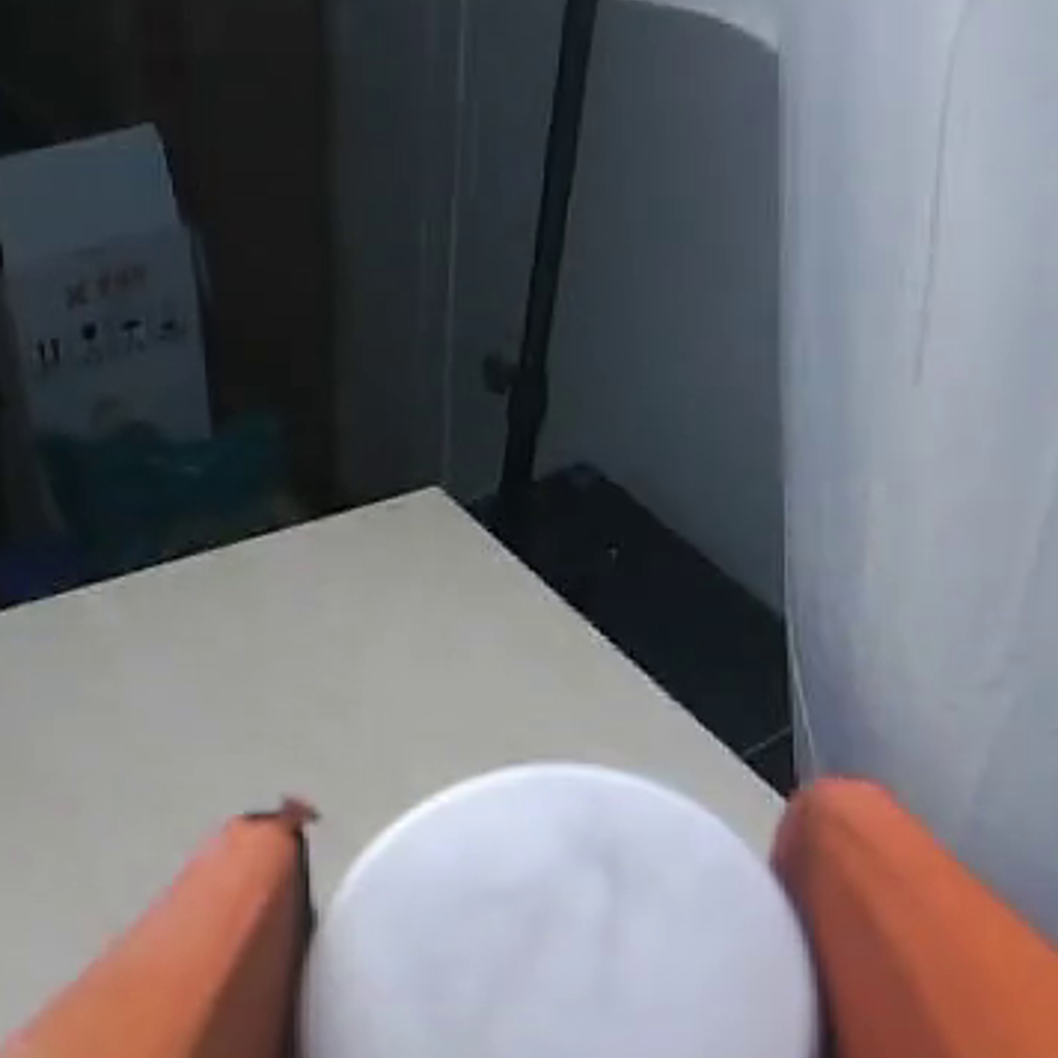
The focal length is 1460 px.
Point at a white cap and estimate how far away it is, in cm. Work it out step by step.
Location: (560, 1023)
Edge pixels: (301, 1026), (815, 1026)
Span in the image = 815 − 301 = 514 px
Physical span ≈ 3.5 cm
Distance from the camera = focal length × physical span ÷ span in the image = 1460 × 3.5 ÷ 514 = 9.9 cm
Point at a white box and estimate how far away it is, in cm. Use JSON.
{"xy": [90, 277], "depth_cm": 155.4}
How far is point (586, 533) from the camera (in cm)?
132.9
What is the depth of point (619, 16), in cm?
128.0
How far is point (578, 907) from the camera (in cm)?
10.7
